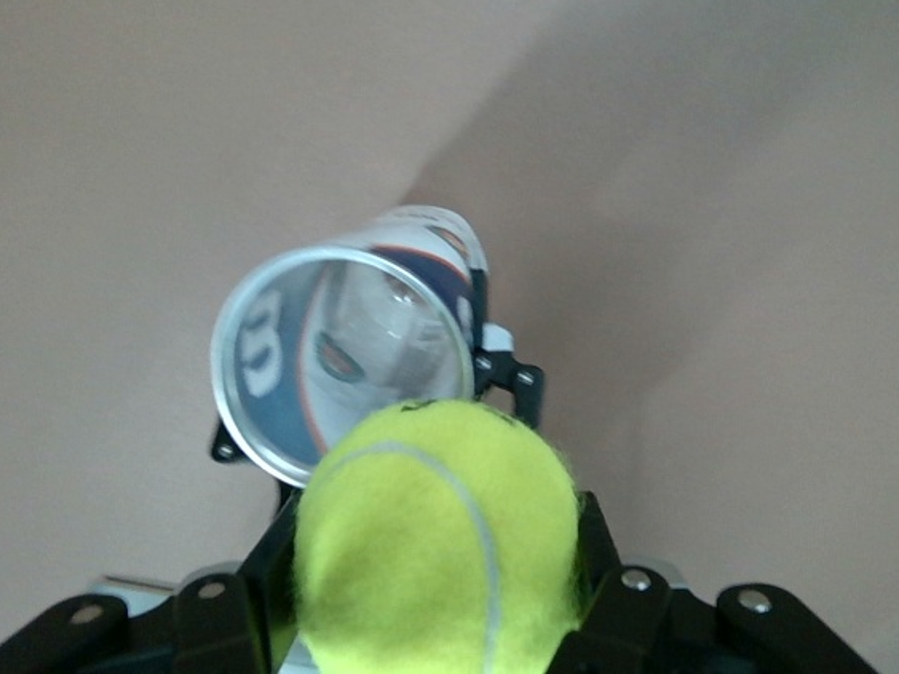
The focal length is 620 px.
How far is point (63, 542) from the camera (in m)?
0.474
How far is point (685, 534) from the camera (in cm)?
43.3
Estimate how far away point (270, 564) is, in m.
0.124
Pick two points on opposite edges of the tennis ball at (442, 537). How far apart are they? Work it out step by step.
True size ≈ 5.9 cm
Endpoints: (296, 537), (577, 537)
Size in the image = 577 − 296 = 281 px
